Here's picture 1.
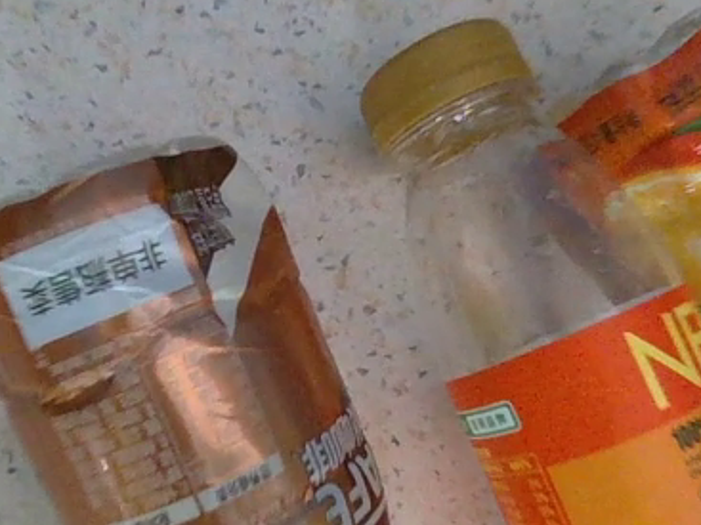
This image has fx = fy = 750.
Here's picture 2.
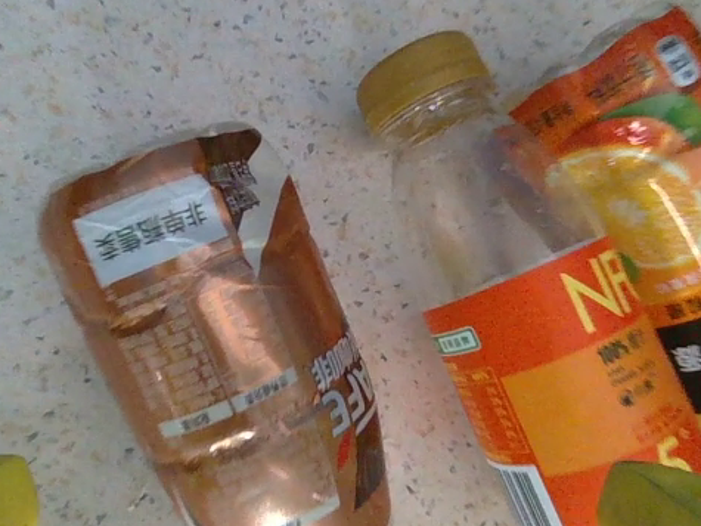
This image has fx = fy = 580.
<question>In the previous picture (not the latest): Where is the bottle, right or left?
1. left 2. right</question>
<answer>2</answer>
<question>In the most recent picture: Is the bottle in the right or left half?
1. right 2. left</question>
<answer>1</answer>
